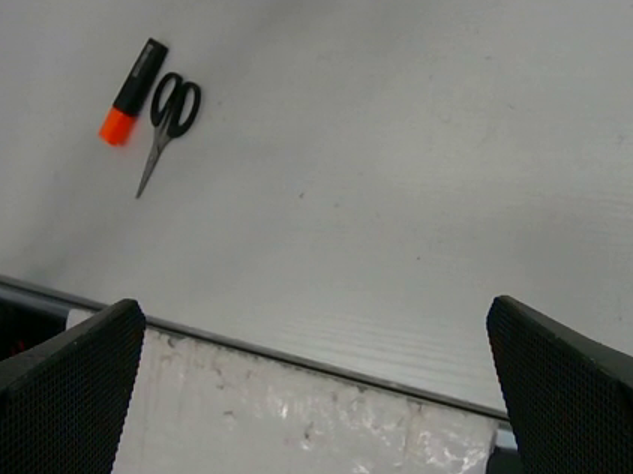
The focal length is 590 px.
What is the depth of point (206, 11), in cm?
51.8
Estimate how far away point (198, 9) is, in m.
0.524
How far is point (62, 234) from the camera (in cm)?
59.5
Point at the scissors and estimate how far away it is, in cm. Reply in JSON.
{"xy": [170, 98], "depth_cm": 52.0}
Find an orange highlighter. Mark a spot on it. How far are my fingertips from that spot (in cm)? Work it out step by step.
Where the fingertips would meet: at (315, 299), depth ≈ 14.9 cm
Orange highlighter: at (117, 128), depth ≈ 54.6 cm
Ahead = object depth - fingertip depth = 54.6 - 14.9 = 39.7 cm
Right of the fingertips ≈ -18.7 cm
Down from the fingertips ≈ -11.1 cm
Distance = √(ahead² + right² + down²) = √(39.7² + (-18.7)² + (-11.1)²) = 45.3 cm
